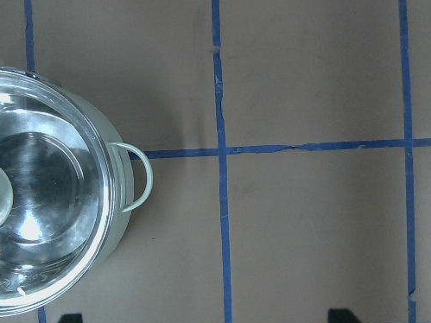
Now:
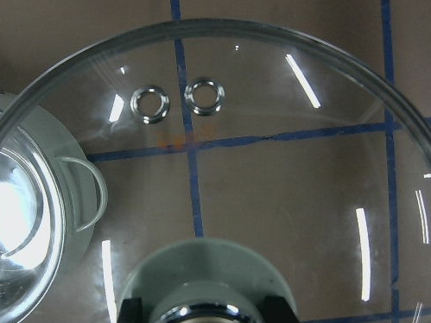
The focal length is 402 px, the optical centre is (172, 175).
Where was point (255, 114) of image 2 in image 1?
[283, 124]
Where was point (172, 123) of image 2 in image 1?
[206, 128]
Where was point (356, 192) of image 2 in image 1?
[375, 203]
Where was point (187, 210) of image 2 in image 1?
[216, 210]
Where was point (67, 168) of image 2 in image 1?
[118, 155]
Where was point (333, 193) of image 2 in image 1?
[354, 202]
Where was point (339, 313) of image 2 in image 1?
hidden
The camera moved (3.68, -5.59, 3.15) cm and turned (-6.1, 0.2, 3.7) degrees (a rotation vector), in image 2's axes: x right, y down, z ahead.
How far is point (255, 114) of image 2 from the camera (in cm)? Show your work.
Match in image 1: (283, 124)
Lens distortion: small
Corrected for the turn = (283, 124) rotated by (6.1, -0.2, -3.7) degrees = (279, 73)
Disparity in y = 73 - 114 = -41 px
Pixels from centre = 73 - 175 = -102 px
Depth = (focal length * move down - pixels from centre * move ahead) / disparity = (402 * (-5.59) - (-102) * 3.15) / (-41) = (-2247.18 - (-321.3)) / (-41) = -1925.88 / (-41) = 47.0 cm
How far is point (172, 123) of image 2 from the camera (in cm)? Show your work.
Match in image 1: (206, 128)
Lens distortion: small
Corrected for the turn = (206, 128) rotated by (6.1, -0.2, -3.7) degrees = (201, 82)
Disparity in y = 82 - 123 = -41 px
Pixels from centre = 82 - 175 = -93 px
Depth = (focal length * move down - pixels from centre * move ahead) / disparity = (402 * (-5.59) - (-93) * 3.15) / (-41) = (-2247.18 - (-292.95)) / (-41) = -1954.23 / (-41) = 47.7 cm
